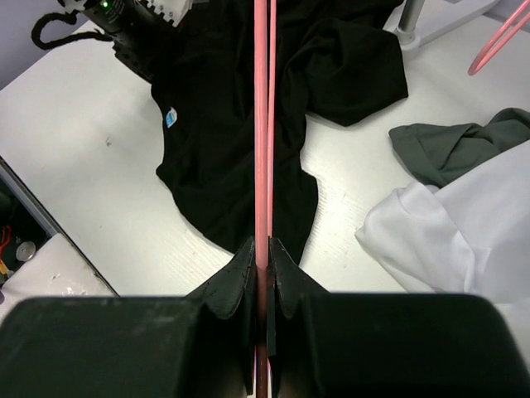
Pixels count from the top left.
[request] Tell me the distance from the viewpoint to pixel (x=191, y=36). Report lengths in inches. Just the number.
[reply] 23.1
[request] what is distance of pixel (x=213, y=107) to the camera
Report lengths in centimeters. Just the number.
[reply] 52.4
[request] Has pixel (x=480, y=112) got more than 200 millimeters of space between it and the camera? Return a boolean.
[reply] true
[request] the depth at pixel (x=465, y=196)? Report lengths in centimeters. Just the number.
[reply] 38.7
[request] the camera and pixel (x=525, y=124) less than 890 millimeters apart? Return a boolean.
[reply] true
